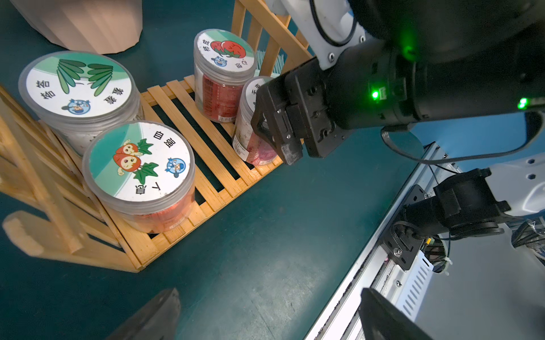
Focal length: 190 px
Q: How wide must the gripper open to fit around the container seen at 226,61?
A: That'd be about 78 mm.
